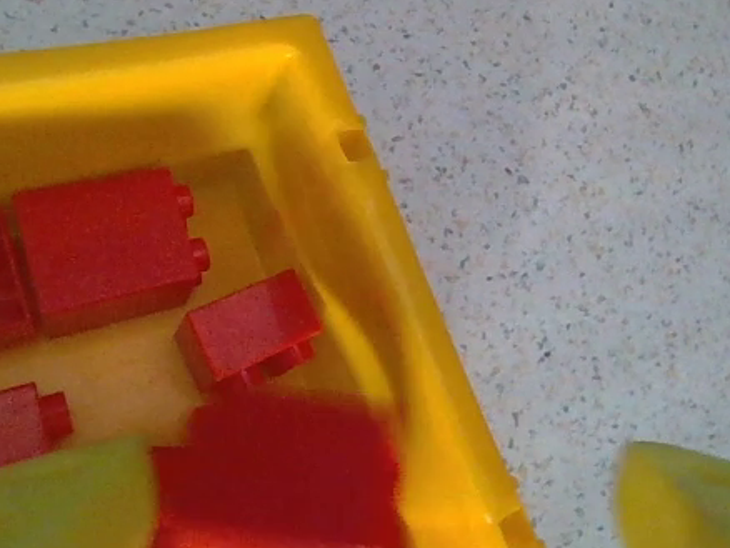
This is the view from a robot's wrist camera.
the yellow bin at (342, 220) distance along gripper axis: 0.07 m
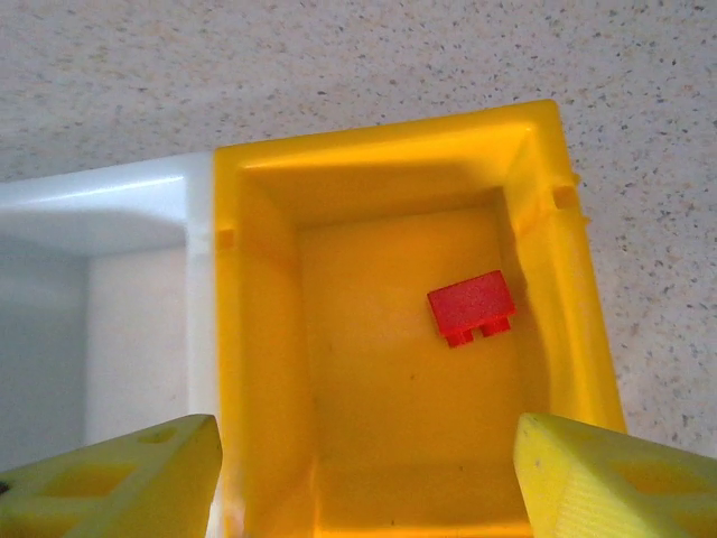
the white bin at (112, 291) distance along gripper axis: 0.14 m
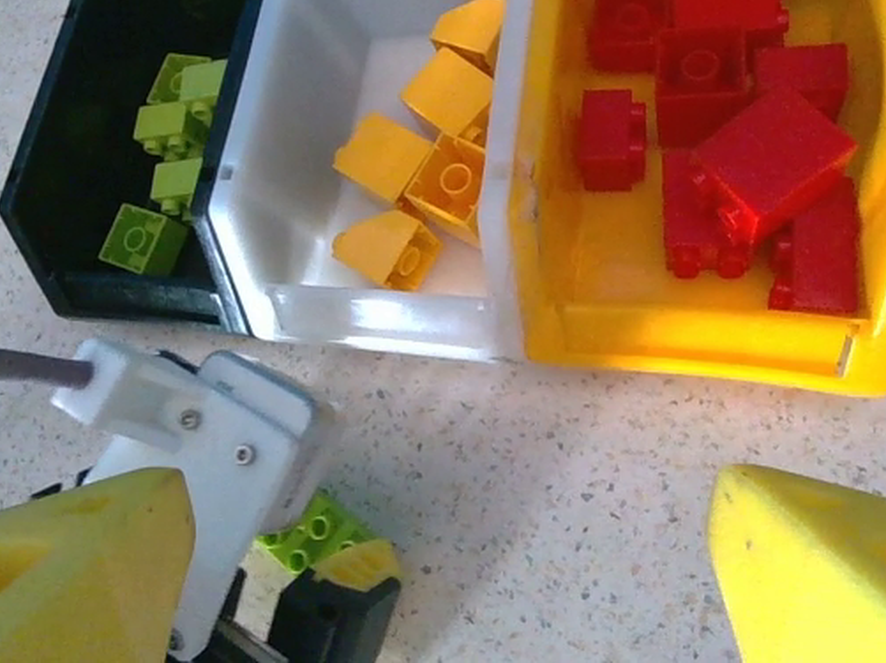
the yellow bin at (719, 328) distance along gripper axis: 0.12 m
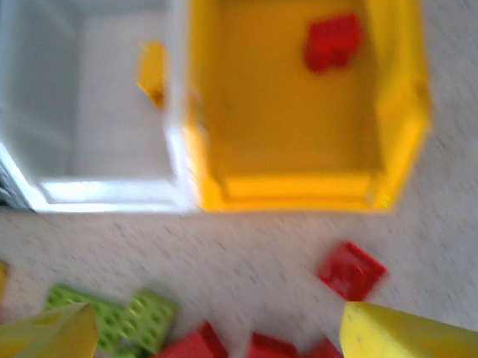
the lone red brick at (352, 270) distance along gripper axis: 0.10 m
